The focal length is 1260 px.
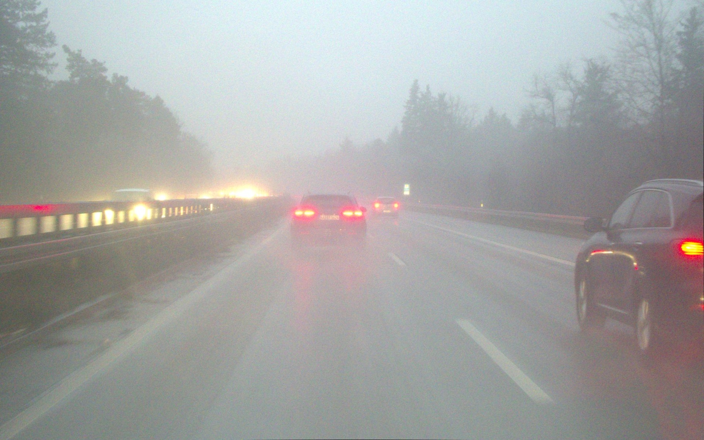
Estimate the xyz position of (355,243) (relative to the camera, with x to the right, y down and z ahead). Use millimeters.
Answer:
(137, 646, 29570)

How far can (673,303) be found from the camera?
9342 mm

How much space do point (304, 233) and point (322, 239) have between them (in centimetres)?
45

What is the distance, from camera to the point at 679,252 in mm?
9194

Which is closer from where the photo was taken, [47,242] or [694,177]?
[694,177]

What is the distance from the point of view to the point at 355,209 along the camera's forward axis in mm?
29604

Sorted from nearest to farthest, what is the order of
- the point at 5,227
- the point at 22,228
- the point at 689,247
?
the point at 689,247 < the point at 5,227 < the point at 22,228

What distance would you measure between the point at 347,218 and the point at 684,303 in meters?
20.4

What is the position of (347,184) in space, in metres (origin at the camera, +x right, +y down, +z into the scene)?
(-0.05, -0.73, 29.76)

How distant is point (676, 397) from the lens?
9.35 metres

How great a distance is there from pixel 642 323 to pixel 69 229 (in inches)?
485

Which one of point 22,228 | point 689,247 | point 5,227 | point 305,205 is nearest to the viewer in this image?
point 689,247

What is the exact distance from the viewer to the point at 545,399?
9.62 meters

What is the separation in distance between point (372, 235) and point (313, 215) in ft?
4.82

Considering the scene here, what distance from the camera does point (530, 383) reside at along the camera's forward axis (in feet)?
34.1

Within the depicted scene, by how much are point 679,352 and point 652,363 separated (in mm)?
212

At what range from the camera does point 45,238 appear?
18.3m

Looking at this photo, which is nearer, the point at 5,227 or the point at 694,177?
the point at 694,177

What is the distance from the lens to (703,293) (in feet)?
30.2

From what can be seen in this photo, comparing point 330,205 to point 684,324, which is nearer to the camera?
point 684,324

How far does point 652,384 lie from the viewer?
30.8ft

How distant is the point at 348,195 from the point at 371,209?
65 centimetres

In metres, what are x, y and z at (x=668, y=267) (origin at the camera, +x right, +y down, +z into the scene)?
(2.35, 0.38, 9.25)
